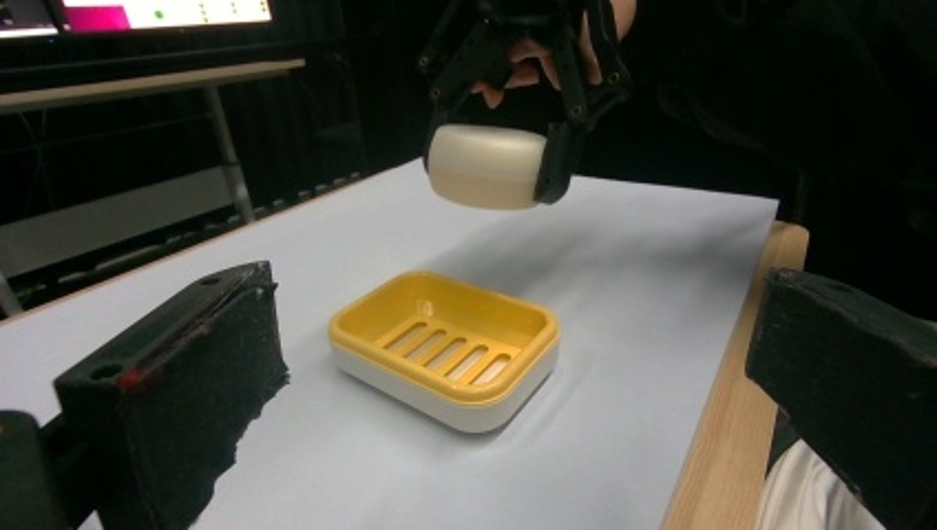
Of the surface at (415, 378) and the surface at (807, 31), the surface at (807, 31) is higher.
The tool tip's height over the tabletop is 5.6 inches.
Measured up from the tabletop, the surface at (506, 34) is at 7.6 inches.
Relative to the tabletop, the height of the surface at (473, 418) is 0.7 inches.
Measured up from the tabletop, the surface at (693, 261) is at 0.0 inches.
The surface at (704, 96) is 5.7 inches above the tabletop.
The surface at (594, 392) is 0.0 inches above the tabletop.
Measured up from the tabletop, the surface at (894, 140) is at 4.6 inches.
